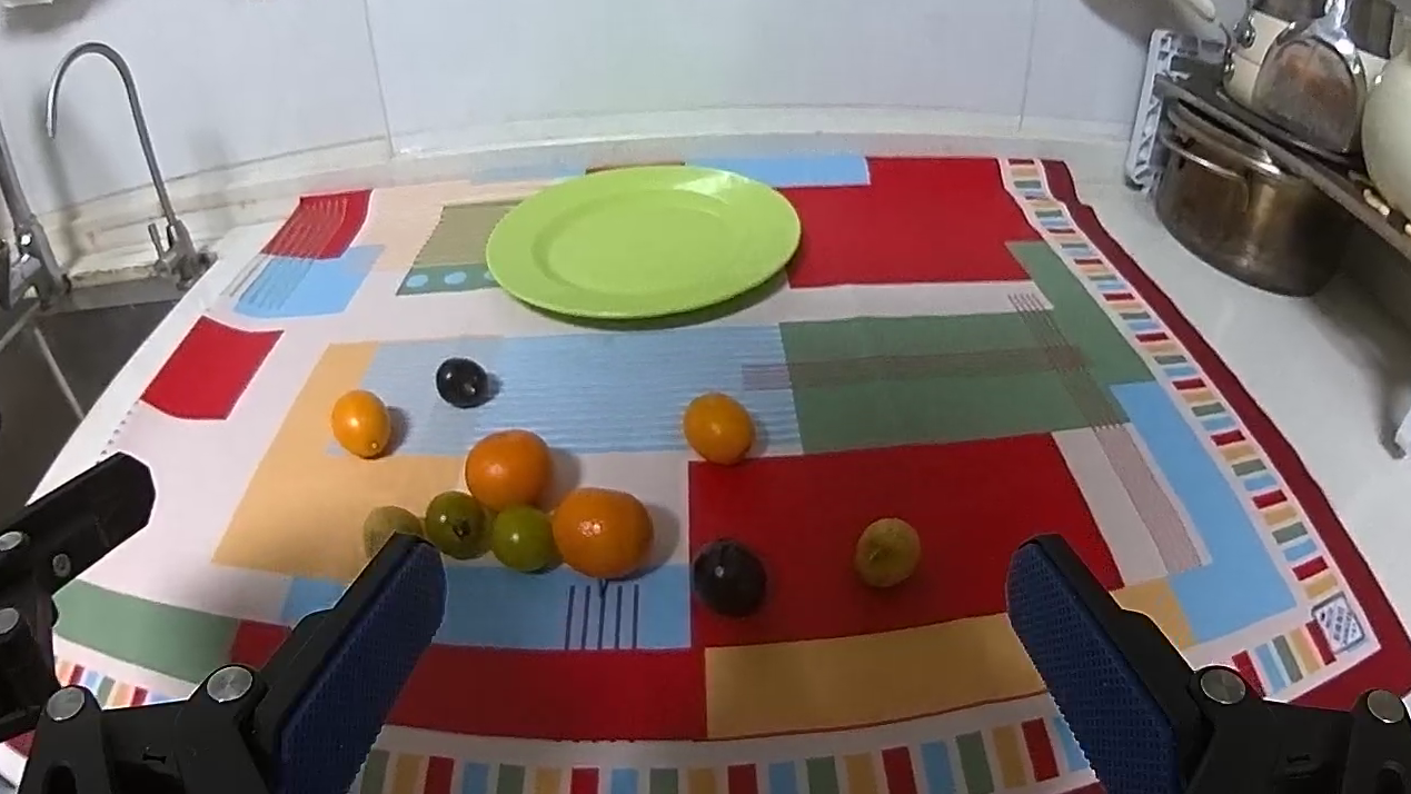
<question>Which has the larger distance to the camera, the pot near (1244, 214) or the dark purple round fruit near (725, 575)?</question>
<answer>the pot</answer>
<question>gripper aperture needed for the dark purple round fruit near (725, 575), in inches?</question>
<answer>1.1 in</answer>
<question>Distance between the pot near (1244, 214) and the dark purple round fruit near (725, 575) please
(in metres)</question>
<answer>0.488 m</answer>
